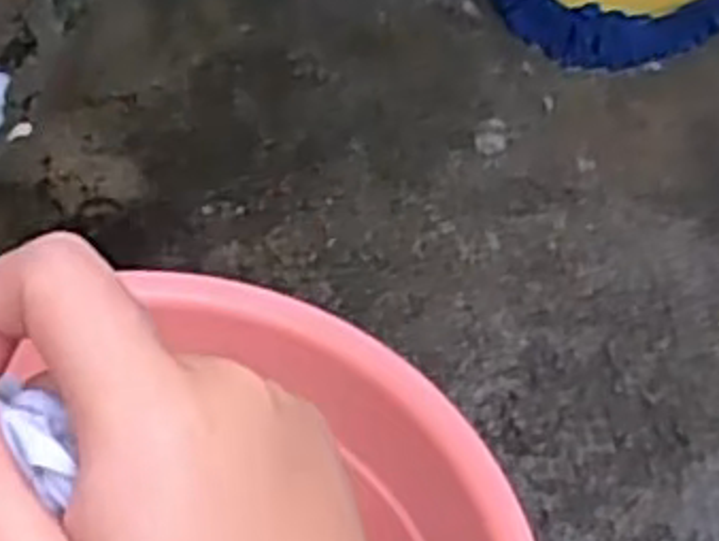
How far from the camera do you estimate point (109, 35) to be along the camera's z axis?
1.11m

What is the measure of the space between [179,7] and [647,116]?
41.5cm

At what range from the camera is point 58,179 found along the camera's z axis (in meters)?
1.02

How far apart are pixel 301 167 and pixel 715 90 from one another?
1.193ft

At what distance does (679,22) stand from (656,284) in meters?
0.28

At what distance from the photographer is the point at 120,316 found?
0.24 metres

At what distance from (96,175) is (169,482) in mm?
820

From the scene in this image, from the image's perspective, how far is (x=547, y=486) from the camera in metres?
0.85

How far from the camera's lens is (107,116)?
1059mm

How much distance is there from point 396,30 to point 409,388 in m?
0.46

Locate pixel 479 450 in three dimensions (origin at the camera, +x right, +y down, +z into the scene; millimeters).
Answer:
(68, 103, 704)

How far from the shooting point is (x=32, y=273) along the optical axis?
0.801 feet

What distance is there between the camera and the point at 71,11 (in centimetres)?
118.1

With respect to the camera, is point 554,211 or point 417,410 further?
point 554,211

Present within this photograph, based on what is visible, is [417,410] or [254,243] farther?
[254,243]

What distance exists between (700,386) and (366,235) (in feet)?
0.89

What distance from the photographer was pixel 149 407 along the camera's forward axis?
0.23 m

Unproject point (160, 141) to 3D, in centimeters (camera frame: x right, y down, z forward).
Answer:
(-16.6, -10.7, 103.0)

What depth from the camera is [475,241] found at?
3.163 feet

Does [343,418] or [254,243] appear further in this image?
[254,243]

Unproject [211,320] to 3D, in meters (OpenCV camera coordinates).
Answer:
(-0.090, 0.031, 0.749)
